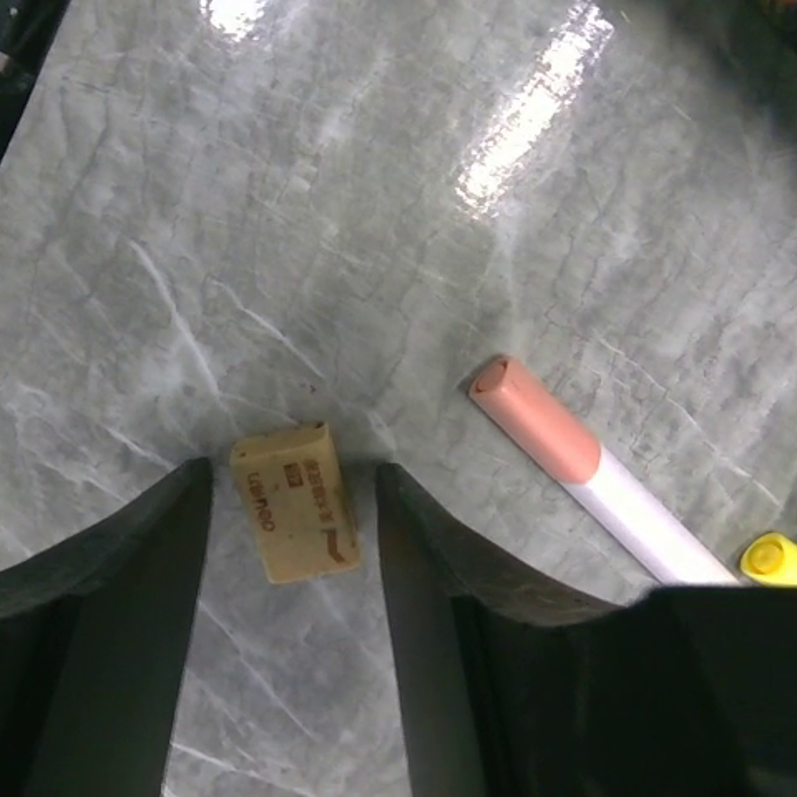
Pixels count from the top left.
> Measure the width of the small tan block from the image. No need to be exact. Answer in a sentence.
The breadth of the small tan block is about 2 centimeters.
> What is the longest dimension of the small tan block? No need to be exact. Answer in a sentence.
Physically, the small tan block is about 3 centimeters in length.
> How far is the small tan block located at <288, 472> located from the yellow-capped marker located at <774, 560>? No need to be exact. Answer in a sentence.
The small tan block located at <288, 472> and the yellow-capped marker located at <774, 560> are 12 centimeters apart.
